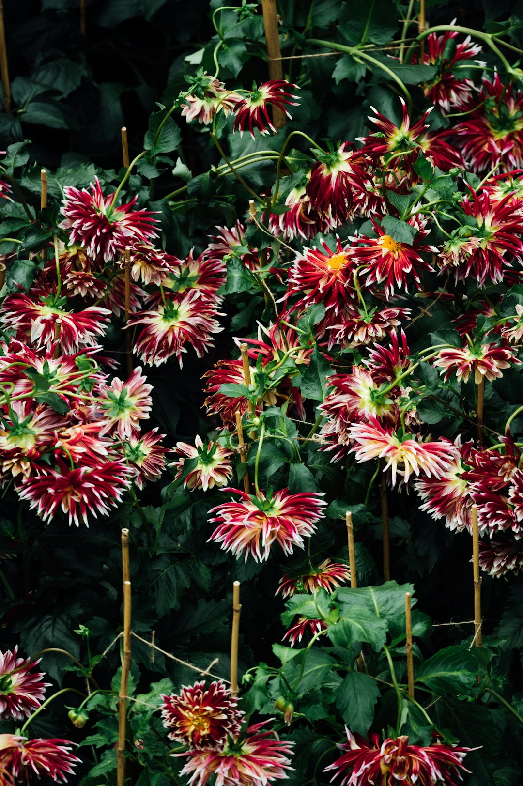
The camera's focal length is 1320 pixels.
Of the green stem at (48, 702) and the bamboo stake at (127, 262), the one with the larger depth is the bamboo stake.
The 3D distance between the wilting flower at (266, 522) and the green stem at (48, 702) comes to 0.3 metres.
The scene depth at the wooden stake at (476, 575) is 1.5 metres.
The depth of the green leaf at (357, 701) is 1.4 metres.
The distance between the lens and the wilting flower at (266, 522) is 1.5 metres.
